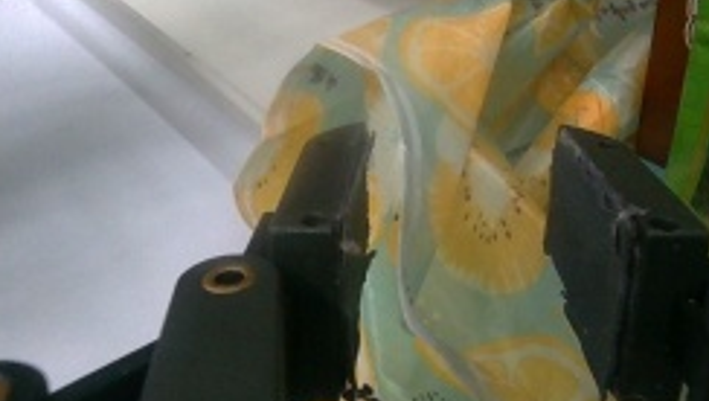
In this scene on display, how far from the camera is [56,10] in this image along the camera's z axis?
411 mm

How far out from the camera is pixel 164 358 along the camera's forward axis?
63 millimetres

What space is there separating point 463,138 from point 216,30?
0.241m

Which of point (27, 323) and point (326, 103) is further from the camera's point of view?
point (27, 323)

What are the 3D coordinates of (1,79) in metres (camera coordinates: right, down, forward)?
(-0.207, -0.071, 0.378)

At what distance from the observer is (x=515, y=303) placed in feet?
0.454

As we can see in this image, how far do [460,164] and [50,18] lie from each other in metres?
0.353

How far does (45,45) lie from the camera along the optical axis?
1.283ft

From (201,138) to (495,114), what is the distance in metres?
0.159

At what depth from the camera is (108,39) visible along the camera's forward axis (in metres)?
0.378

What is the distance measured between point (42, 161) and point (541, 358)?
281 millimetres

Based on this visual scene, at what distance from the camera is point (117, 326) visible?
255mm

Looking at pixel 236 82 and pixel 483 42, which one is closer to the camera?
pixel 483 42

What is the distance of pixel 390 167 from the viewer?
14.9 centimetres

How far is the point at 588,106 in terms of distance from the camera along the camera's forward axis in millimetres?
213

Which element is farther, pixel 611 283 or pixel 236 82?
pixel 236 82

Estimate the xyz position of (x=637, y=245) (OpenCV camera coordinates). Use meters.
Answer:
(0.034, 0.005, 0.074)

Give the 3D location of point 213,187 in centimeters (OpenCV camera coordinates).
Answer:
(-6.3, -0.6, 28.8)

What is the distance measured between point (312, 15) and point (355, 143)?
0.259 meters

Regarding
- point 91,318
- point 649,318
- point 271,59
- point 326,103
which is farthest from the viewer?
point 271,59

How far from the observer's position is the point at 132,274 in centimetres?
26.9

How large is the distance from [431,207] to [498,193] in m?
0.016

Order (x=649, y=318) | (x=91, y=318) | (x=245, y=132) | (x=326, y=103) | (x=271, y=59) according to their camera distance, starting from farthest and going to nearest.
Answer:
1. (x=271, y=59)
2. (x=245, y=132)
3. (x=91, y=318)
4. (x=326, y=103)
5. (x=649, y=318)
